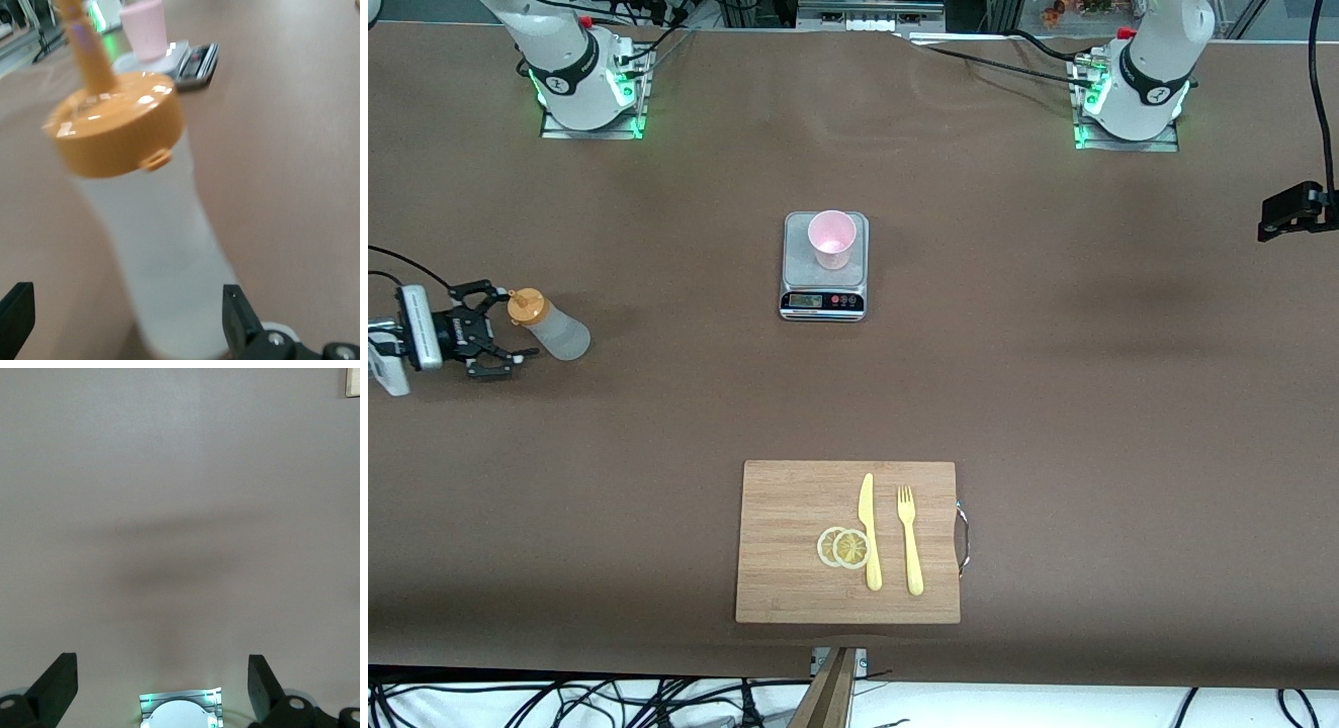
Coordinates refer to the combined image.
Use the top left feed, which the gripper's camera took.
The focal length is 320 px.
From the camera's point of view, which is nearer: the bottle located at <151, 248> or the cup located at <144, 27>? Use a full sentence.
Looking at the bottle located at <151, 248> and the cup located at <144, 27>, the camera sits closer to the bottle.
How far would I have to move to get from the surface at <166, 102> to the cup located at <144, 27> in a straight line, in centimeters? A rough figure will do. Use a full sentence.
The cup located at <144, 27> lies at a distance from the surface at <166, 102> of about 44 centimeters.
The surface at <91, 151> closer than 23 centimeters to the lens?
yes
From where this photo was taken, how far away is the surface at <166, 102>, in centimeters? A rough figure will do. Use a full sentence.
The range from the camera to the surface at <166, 102> is 13 centimeters.
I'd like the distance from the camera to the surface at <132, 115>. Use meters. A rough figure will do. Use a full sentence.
Measured from the camera, the surface at <132, 115> is 0.12 meters away.
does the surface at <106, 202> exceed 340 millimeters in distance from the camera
no
